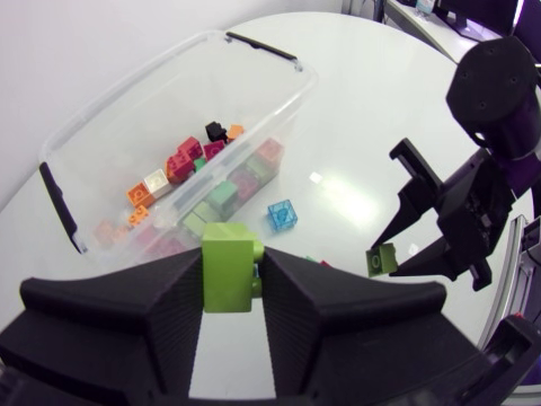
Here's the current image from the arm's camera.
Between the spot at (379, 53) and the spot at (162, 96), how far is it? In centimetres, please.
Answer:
59.4 cm
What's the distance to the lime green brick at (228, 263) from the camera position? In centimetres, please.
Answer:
9.8 cm
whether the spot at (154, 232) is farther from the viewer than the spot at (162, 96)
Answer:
no
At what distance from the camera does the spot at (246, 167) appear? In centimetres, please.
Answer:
26.7 cm
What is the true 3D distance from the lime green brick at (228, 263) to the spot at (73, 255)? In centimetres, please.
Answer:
37.2 cm
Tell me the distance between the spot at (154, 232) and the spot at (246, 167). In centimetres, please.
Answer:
12.7 cm
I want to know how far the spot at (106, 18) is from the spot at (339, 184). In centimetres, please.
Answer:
54.9 cm
